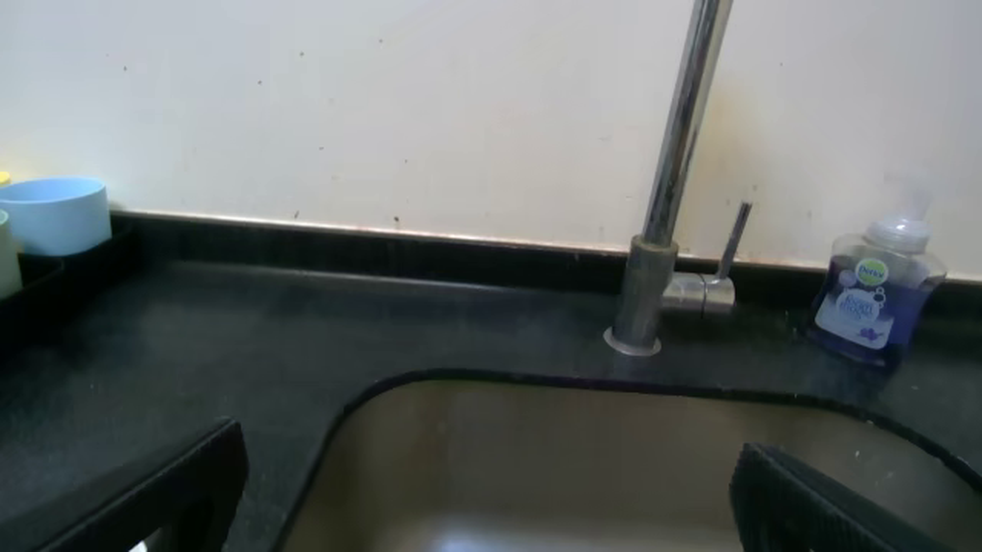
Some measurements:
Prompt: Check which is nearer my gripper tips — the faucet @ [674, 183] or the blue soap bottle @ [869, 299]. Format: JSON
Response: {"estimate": "faucet"}

